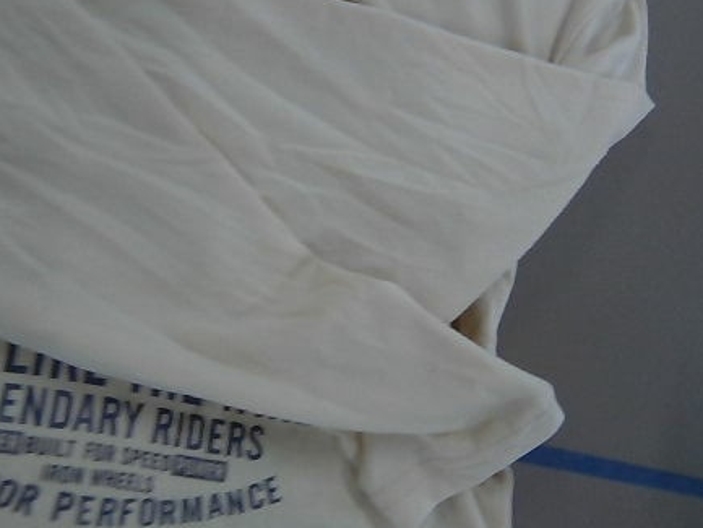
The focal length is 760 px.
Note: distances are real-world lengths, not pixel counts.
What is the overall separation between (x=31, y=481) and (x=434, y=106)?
20.7cm

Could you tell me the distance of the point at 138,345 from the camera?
0.848 feet

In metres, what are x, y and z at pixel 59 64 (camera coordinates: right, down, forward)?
(-0.098, -0.067, 0.256)

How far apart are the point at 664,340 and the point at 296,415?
0.209m

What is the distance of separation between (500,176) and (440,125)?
33mm

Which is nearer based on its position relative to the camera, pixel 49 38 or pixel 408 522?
pixel 49 38

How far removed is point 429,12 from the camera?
0.322 m

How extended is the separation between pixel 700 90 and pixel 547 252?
0.451ft

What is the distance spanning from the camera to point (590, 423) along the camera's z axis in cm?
35.8

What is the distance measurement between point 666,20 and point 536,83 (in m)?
0.111

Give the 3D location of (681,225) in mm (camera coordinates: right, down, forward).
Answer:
(172, -20, 388)

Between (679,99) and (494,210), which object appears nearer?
(494,210)

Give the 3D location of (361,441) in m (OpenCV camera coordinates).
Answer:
(0.004, 0.070, 0.298)

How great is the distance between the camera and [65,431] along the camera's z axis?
0.834 ft

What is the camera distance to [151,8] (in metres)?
0.270

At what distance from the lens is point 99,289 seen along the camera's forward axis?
0.256 m

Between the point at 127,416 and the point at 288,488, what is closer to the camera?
the point at 127,416

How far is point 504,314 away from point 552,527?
0.102 meters

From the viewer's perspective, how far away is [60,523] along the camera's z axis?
0.828 ft

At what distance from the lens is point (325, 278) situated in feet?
0.952

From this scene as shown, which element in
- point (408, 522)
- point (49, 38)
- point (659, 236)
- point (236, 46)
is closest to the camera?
point (49, 38)

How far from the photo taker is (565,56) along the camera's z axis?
0.352m

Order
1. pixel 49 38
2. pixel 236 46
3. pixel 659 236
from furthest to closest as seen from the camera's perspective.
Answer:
pixel 659 236
pixel 236 46
pixel 49 38
